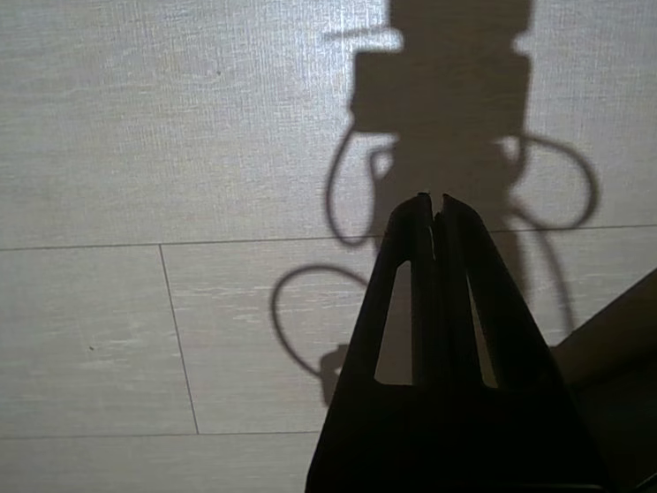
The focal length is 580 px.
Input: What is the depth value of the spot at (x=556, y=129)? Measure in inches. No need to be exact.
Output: 17 in or so.
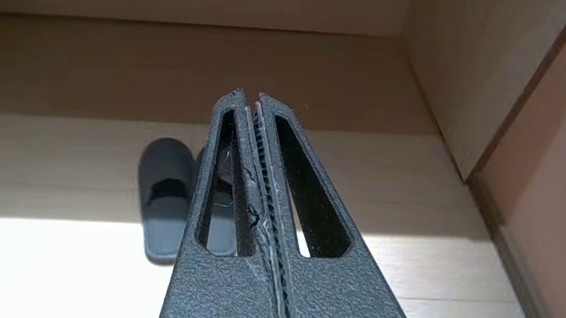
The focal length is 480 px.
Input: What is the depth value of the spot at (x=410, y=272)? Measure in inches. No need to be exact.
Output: 35 in or so.
